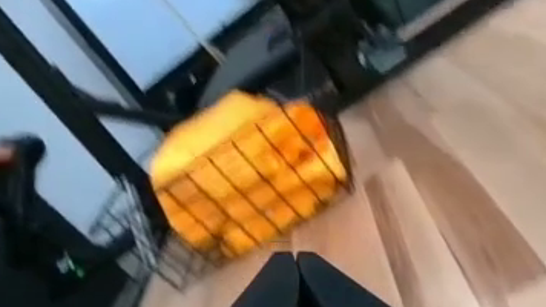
**Estimate the extra distance from the camera to point (345, 8) compared with point (273, 298).
a: 250.9 cm
b: 58.3 cm
c: 120.9 cm
d: 28.1 cm**
b

**Estimate the extra distance from the camera to point (177, 26) compared with point (301, 289).
a: 299.1 cm
b: 183.0 cm
c: 489.0 cm**
a

**Estimate the extra distance from the camera to point (485, 43) compared with point (293, 140).
a: 29.6 cm
b: 19.5 cm
c: 12.8 cm
d: 45.0 cm**
c

**is point (152, 303) closer than 20 cm to the camera
a: Yes
b: No**
b

**how far apart point (273, 298) and point (152, 303)
a: 54.9 cm
b: 78.0 cm**
a

